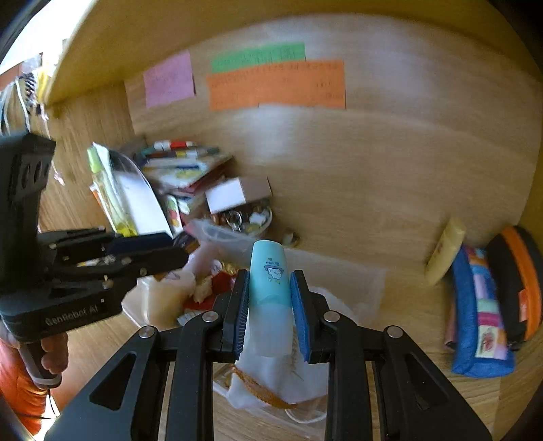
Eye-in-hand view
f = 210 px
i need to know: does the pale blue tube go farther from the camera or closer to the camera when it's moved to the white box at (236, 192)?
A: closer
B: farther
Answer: B
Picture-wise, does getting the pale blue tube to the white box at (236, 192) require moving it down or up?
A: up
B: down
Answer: A
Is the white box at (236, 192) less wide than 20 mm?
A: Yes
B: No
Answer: B
